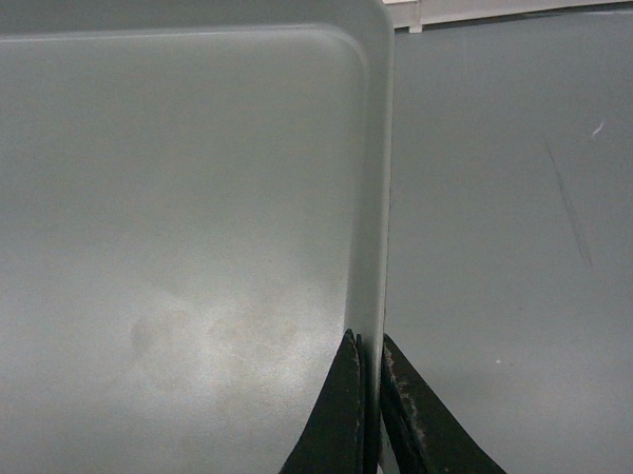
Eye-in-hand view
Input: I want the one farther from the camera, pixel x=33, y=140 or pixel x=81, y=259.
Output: Pixel x=33, y=140.
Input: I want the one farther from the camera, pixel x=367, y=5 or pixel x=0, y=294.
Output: Pixel x=367, y=5.
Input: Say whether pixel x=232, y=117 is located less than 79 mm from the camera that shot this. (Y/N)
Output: N.
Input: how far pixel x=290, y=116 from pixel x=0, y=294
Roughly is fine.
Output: Around 102 mm.
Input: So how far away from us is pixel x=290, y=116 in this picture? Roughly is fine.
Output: Around 142 mm.
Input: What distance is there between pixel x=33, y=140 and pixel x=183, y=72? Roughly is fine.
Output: Around 57 mm.
